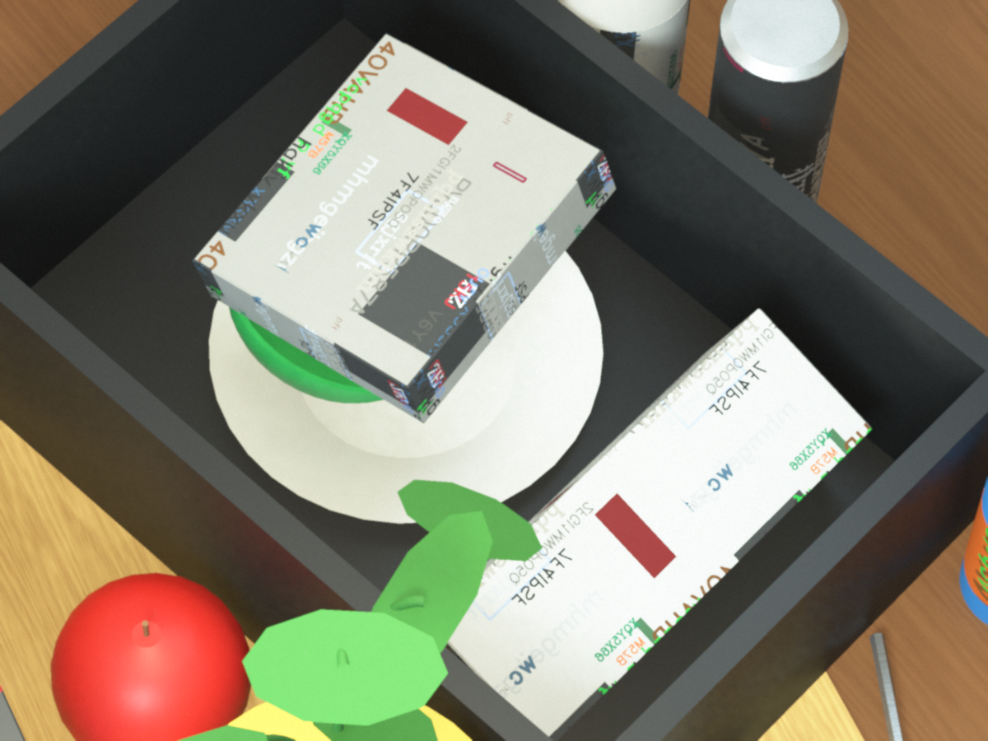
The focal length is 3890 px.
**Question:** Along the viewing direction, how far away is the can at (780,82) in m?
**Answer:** 1.60 m or so.

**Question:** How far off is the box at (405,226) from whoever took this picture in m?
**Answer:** The depth is 1.58 m.

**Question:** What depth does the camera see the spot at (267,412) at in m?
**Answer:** 1.65 m from the camera.

